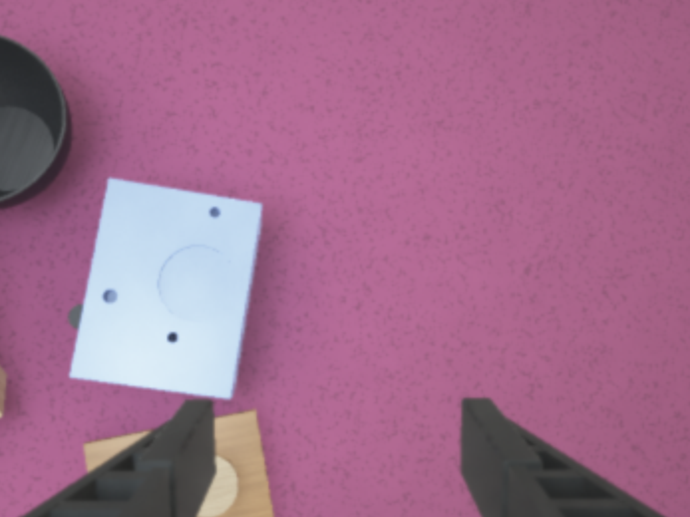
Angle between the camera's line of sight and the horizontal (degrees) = 77
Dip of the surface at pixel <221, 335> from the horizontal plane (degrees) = 0
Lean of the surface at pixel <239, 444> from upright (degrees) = 90
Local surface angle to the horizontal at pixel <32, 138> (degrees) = 0
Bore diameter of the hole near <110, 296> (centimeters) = 1
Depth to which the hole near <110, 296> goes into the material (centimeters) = 1
